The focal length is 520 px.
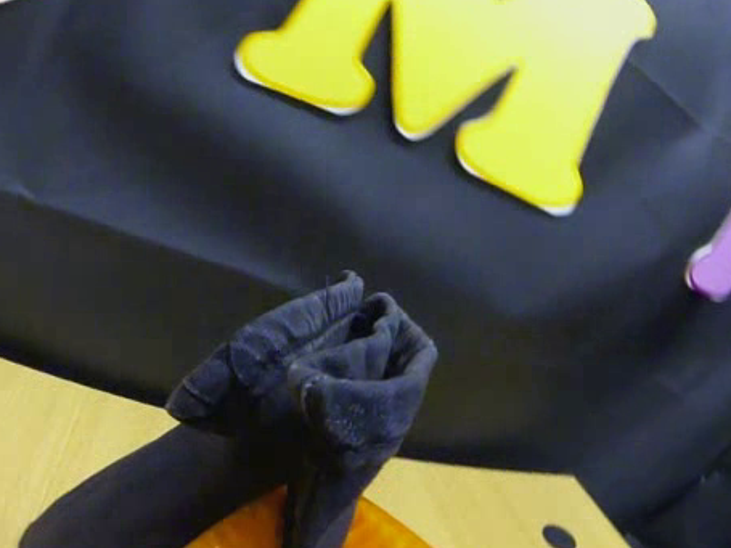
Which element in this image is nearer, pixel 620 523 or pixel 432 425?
pixel 432 425

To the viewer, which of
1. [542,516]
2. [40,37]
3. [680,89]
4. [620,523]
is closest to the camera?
[40,37]

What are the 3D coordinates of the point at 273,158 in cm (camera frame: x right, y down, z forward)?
(-6.9, -10.1, 38.1)

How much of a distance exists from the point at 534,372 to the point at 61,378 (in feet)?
1.61

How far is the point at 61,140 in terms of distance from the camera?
334 millimetres

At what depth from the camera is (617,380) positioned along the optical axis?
1.914 feet

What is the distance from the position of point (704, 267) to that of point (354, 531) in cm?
61.3

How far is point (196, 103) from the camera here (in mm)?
351

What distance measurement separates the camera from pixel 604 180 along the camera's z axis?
0.46 metres

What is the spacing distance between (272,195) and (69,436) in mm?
289

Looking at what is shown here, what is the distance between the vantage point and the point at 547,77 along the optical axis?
15.83 inches

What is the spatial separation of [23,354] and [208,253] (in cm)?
22.1

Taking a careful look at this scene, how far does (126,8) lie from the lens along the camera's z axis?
0.31 metres

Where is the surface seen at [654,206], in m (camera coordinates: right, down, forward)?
(0.311, -0.083, 0.485)

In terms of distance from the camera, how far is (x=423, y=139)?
402 millimetres

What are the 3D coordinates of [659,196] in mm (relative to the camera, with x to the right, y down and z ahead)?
(316, -94, 482)

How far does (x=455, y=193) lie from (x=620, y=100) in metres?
0.20

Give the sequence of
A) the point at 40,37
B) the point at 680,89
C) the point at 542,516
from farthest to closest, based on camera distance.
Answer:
1. the point at 542,516
2. the point at 680,89
3. the point at 40,37

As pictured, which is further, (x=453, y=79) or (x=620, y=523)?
(x=620, y=523)

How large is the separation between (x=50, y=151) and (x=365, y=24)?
26.8 cm

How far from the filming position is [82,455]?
0.35 metres

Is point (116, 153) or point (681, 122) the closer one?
point (116, 153)

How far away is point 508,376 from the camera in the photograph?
53.2cm
